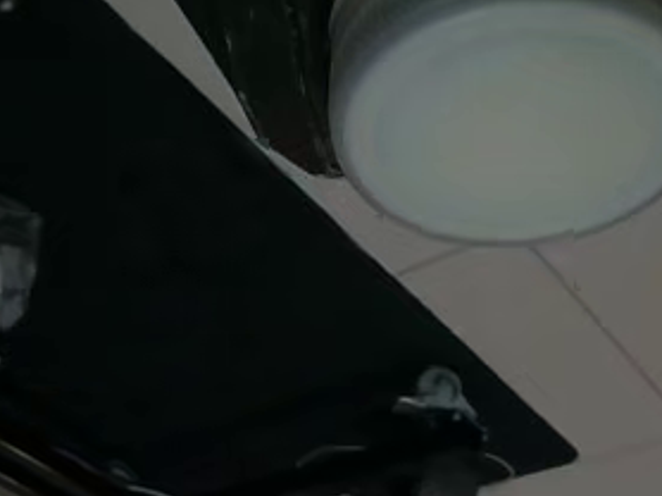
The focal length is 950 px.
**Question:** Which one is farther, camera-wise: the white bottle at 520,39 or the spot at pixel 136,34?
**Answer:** the spot at pixel 136,34

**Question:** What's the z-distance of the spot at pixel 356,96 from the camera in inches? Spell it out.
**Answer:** three inches

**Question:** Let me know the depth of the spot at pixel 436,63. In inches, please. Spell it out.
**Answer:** three inches

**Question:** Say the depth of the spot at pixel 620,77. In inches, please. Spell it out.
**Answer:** three inches

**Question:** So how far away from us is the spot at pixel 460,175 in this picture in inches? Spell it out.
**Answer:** three inches

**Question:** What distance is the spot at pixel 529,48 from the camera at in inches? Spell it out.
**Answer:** three inches

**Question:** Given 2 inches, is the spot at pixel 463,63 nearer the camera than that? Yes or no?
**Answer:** no

